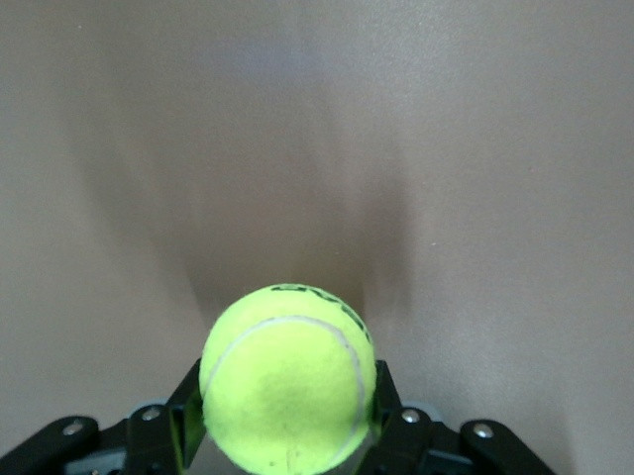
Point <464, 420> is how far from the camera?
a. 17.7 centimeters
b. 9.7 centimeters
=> a. 17.7 centimeters
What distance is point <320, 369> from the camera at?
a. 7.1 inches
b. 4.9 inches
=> b. 4.9 inches
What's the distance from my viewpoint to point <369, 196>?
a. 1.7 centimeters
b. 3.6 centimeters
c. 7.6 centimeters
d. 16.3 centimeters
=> d. 16.3 centimeters
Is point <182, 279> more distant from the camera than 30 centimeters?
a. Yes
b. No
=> b. No
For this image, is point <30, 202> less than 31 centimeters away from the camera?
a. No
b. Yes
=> b. Yes
